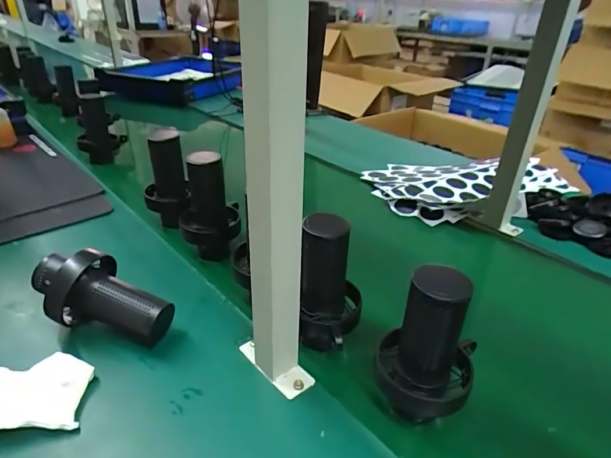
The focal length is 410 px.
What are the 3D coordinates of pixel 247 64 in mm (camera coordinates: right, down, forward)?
(-46, -129, 321)

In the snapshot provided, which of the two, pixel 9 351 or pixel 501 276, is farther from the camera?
pixel 501 276

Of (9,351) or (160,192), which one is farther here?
(160,192)

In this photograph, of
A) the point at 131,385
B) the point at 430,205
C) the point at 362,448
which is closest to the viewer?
the point at 362,448

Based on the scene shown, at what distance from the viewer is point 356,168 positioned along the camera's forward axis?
3.505 feet

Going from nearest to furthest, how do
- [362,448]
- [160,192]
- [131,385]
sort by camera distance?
1. [362,448]
2. [131,385]
3. [160,192]

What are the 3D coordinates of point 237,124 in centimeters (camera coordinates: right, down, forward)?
(-21.6, -33.3, 130.3)

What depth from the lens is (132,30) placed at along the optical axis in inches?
94.18

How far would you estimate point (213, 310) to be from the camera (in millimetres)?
574

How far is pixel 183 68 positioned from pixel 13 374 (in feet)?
5.268

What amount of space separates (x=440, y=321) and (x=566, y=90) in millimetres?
1823

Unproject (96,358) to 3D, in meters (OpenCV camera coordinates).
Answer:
(-0.246, 0.153, 0.482)

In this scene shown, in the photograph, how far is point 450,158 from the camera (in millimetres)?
1151

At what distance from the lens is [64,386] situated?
1.452ft

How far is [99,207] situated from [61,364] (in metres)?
0.419

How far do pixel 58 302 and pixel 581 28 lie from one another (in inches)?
80.19

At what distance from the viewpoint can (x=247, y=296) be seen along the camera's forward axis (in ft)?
1.931

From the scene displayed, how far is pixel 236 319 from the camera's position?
554mm

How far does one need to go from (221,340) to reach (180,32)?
2.450 metres

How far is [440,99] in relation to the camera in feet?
7.487

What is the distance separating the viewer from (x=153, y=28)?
2.432 meters

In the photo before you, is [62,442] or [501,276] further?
[501,276]

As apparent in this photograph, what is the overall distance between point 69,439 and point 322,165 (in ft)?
2.560
